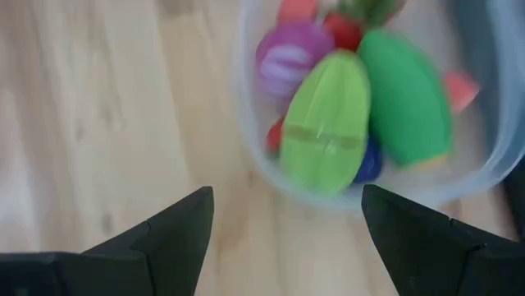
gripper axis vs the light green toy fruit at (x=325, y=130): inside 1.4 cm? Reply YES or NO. NO
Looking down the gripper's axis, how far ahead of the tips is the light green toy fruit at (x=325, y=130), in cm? 4.0 cm
